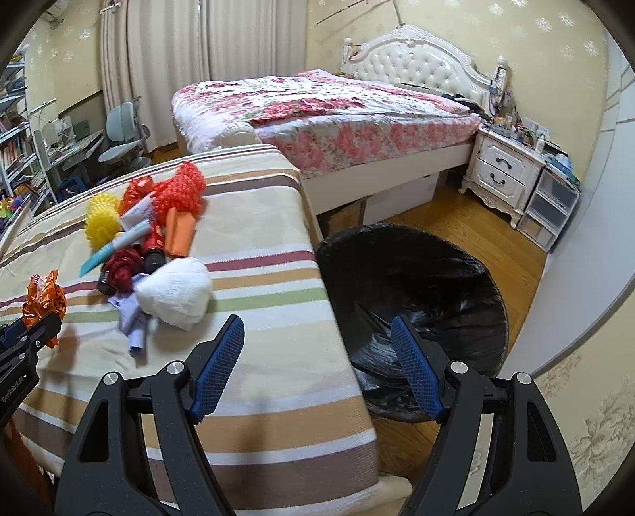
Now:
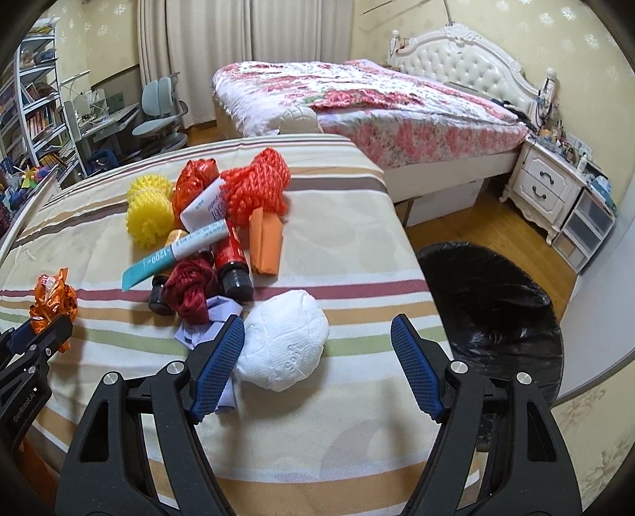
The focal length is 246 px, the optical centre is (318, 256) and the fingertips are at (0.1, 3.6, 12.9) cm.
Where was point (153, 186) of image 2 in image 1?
[105, 201]
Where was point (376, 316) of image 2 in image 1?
[258, 281]
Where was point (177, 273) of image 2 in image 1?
[113, 259]
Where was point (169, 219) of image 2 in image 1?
[116, 226]
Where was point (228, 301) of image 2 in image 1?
[147, 275]
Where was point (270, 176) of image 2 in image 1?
[184, 183]
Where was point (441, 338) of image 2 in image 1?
[320, 297]
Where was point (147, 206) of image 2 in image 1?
[99, 216]
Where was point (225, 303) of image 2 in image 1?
[144, 277]
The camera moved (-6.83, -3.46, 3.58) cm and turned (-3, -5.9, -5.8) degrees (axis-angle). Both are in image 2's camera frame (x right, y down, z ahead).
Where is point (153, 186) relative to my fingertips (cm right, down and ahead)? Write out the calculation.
In image 1: (105, 201)
Lens distortion: too large to triangulate
Depth by eye ≈ 20.0 cm
Right of the camera ≈ -16.7 cm
Down from the camera ≈ -7.1 cm
From the fingertips = (right, down, depth) − fingertips = (-16.7, -7.1, 20.0) − (0.1, 3.6, 12.9) = (-16.8, -10.7, 7.1) cm
Would the fingertips close on that exact spot? no
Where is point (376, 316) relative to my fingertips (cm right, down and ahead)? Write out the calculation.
In image 1: (258, 281)
Lens distortion: small
Corrected for the turn = (258, 281) rotated by (3, 5.9, 5.8) degrees = (283, 263)
Disparity in x = 283 − 376 = -93 px
Pixels from centre = 283 − 318 = -35 px
Depth = (focal length × move right − pixels from centre × move ahead) ÷ disparity = (246 × (-6.83) − (-35) × 3.58) ÷ (-93) = (-1680.18 − (-125.3)) ÷ (-93) = -1554.88 ÷ (-93) = 16.7 cm
Right of the camera ≈ 4.2 cm
Down from the camera ≈ 4.3 cm
From the fingertips = (right, down, depth) − fingertips = (4.2, 4.3, 16.7) − (0.1, 3.6, 12.9) = (4.1, 0.7, 3.8) cm
Would the fingertips close on that exact spot? no
